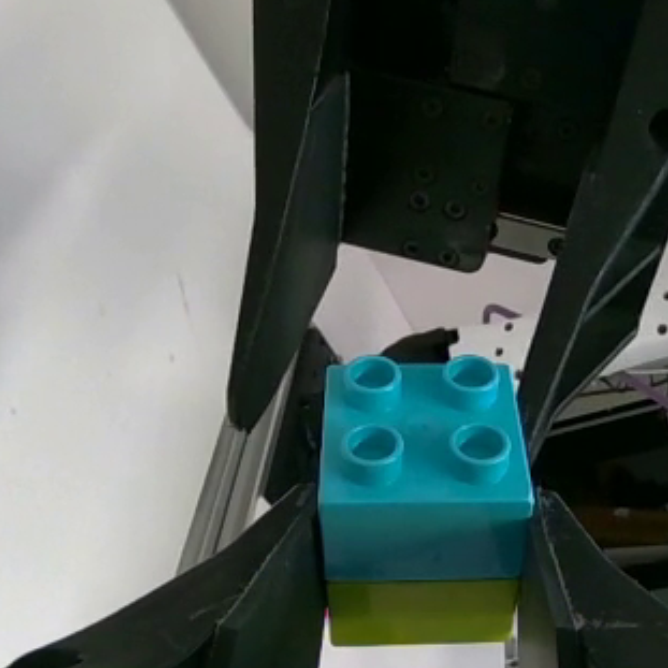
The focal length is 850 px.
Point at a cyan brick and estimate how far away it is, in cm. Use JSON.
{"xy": [426, 460], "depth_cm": 12.8}
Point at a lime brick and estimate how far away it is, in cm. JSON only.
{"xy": [419, 608], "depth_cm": 13.7}
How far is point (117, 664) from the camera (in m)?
0.07
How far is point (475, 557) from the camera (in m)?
0.13
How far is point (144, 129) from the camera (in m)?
0.58
